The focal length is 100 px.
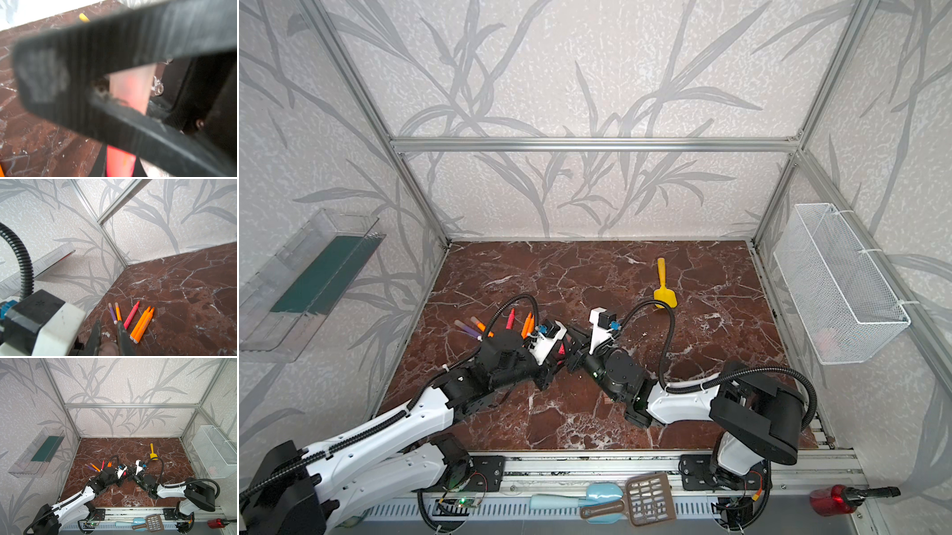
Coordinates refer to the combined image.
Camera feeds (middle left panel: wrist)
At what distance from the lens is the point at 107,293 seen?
2.107ft

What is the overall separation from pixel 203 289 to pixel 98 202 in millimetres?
688

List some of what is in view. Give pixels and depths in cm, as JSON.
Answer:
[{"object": "cap", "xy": [108, 347], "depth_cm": 6.2}]

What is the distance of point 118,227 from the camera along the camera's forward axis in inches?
27.44

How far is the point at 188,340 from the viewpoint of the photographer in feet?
0.824

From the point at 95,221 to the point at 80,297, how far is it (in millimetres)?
519

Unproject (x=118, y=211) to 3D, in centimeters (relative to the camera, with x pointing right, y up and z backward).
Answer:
(-0.7, 32.7, -62.3)

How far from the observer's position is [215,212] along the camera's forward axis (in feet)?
1.387

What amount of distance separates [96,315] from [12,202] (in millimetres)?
692

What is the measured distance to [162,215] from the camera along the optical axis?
517 mm

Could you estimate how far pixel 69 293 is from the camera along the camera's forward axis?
57.1 cm

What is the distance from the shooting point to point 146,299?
0.422 metres

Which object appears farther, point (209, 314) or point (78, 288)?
point (78, 288)

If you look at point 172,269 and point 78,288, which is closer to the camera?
point 172,269

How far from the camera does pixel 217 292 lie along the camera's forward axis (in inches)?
11.92

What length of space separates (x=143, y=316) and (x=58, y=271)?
496 mm

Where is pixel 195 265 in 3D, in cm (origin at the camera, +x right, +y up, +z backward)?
(29.1, 0.5, -42.2)
